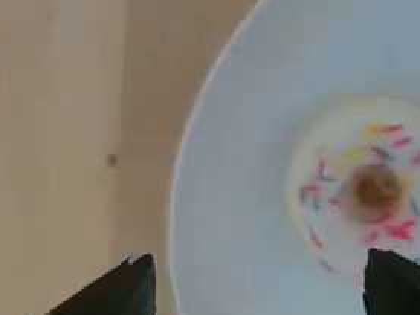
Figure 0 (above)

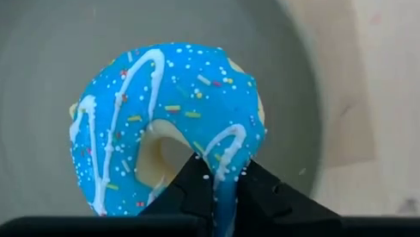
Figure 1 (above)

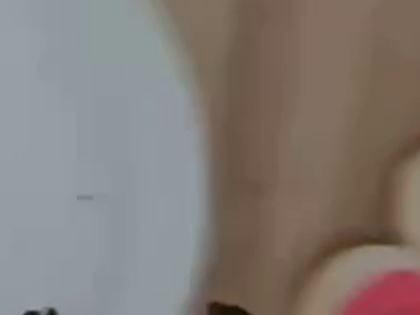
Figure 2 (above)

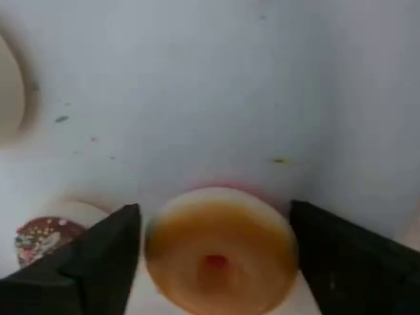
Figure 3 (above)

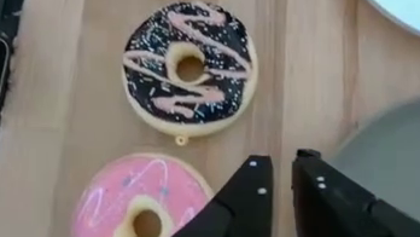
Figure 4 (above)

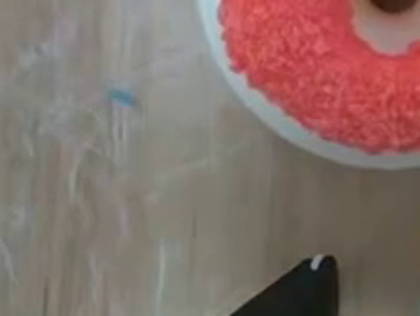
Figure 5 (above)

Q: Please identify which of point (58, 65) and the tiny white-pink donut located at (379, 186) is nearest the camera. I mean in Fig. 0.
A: tiny white-pink donut located at (379, 186)
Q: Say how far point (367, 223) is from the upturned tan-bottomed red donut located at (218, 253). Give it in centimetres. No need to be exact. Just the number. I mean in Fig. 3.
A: 5
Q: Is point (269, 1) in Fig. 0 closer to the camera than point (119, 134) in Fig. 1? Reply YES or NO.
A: NO
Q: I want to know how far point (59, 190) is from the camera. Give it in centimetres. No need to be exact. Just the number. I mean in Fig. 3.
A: 12
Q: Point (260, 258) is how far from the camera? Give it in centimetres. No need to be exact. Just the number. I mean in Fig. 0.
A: 15
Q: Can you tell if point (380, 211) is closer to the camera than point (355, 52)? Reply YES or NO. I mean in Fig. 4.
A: YES
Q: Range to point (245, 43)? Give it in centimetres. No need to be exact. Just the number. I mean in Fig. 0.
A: 12
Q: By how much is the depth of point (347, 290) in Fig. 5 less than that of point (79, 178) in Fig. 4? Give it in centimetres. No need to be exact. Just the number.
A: 15
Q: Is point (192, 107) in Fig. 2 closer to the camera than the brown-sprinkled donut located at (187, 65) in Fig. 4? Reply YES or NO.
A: YES
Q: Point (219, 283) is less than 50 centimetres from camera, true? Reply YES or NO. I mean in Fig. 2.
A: YES
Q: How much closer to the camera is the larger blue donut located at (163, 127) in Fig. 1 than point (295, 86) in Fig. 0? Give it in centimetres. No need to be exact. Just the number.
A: 4
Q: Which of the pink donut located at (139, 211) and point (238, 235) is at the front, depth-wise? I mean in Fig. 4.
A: point (238, 235)
